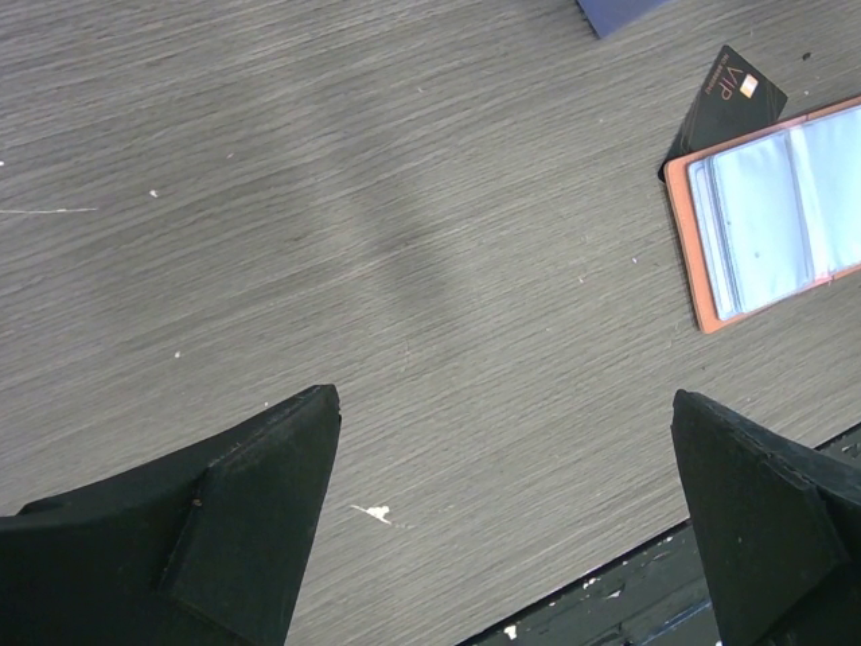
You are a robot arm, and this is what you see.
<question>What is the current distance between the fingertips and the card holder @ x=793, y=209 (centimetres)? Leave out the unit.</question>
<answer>27.1</answer>
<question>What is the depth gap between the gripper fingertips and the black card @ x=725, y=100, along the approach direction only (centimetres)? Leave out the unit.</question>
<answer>22.9</answer>
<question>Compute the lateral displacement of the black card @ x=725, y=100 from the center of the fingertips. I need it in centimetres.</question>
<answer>right by 12.5</answer>
